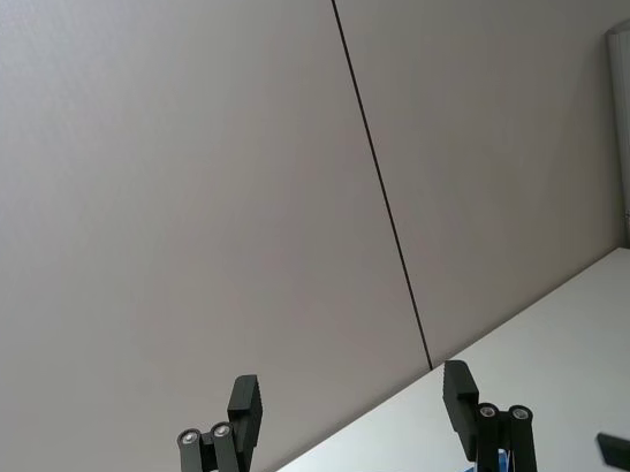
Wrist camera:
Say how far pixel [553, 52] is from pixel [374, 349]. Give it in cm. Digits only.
47.7
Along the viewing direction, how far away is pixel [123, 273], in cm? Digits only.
43.8
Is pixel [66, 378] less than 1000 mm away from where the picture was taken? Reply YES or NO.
YES.
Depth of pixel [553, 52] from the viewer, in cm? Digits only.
61.1
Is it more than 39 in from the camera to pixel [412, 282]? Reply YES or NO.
NO.
